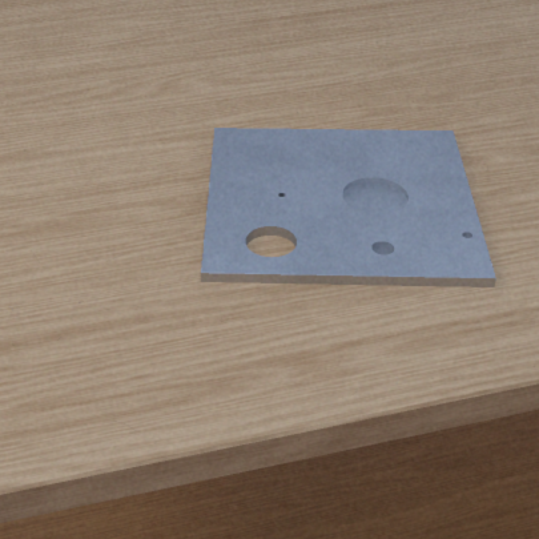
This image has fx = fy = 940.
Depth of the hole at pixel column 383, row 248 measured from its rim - 0.6 cm
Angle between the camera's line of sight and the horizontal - 39°
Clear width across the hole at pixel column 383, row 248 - 1.7 cm
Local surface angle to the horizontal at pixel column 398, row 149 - 0°
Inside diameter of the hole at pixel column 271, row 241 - 3.9 cm
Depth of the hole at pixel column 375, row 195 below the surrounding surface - 0.5 cm
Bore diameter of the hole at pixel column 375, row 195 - 5.3 cm
